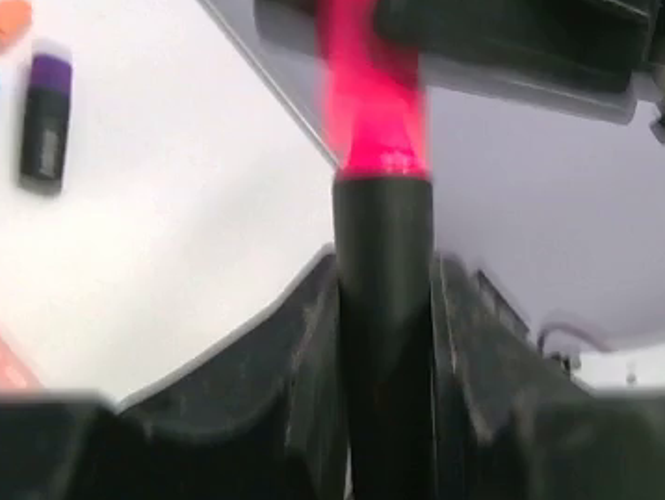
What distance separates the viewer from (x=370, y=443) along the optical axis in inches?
4.56

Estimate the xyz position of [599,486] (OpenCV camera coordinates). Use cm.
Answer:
(1.2, 1.0, 3.1)

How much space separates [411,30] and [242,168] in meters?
0.50

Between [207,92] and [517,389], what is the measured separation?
22.85 inches

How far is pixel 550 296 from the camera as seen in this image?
0.77 m

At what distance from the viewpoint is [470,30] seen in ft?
0.42

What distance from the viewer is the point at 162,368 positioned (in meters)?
0.44

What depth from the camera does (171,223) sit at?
51.3 cm

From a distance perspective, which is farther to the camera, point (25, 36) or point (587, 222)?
point (587, 222)

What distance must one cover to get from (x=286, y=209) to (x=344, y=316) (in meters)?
0.51

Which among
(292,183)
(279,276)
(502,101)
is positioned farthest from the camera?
(502,101)

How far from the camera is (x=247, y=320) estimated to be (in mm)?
516

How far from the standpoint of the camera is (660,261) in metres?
0.70

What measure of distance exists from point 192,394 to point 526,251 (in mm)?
708

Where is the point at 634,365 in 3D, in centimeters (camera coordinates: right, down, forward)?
(18.9, 7.3, 44.3)

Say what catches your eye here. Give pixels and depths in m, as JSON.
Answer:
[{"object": "black pen", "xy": [383, 378], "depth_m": 0.115}]

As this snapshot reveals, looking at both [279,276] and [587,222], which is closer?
[279,276]

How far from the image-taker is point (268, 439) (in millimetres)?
63
